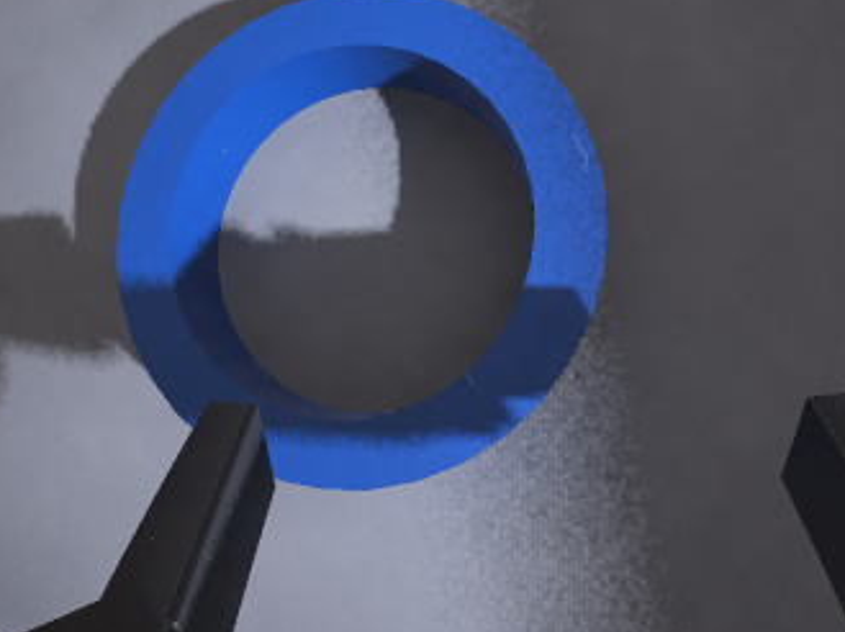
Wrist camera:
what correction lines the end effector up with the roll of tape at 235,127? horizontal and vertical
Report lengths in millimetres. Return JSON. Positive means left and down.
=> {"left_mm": 62, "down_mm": -25}
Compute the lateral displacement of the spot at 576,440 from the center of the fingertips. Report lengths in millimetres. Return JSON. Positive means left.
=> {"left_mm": -14}
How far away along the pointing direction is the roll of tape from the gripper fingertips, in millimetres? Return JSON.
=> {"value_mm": 77}
